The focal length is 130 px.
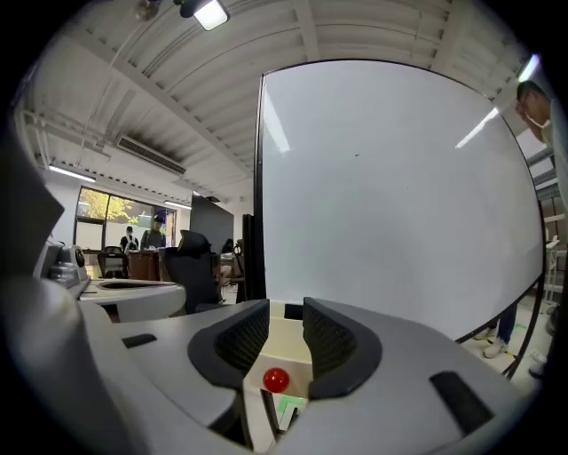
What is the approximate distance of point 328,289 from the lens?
21.1 centimetres

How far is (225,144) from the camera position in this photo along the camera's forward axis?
7.131 feet

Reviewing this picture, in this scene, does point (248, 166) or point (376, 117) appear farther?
point (248, 166)

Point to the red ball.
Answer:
(277, 379)

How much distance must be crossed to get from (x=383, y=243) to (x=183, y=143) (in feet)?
9.81

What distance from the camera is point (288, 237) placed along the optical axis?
239 millimetres

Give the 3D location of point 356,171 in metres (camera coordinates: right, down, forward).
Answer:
(0.131, -0.101, 0.219)

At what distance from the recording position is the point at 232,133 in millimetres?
1961

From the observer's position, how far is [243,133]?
200.5 cm

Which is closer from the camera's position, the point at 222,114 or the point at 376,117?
the point at 376,117

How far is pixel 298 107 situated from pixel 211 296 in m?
1.17

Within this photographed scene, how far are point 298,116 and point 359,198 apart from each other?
0.24 metres

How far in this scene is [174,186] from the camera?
9.303ft

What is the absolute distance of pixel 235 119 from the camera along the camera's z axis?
1693 mm

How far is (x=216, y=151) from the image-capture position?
2.21 metres

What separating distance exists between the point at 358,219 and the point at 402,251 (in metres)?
0.10

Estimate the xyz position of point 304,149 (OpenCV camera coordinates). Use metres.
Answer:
(0.041, -0.159, 0.251)

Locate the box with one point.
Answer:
(287, 347)

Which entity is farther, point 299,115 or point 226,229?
point 226,229
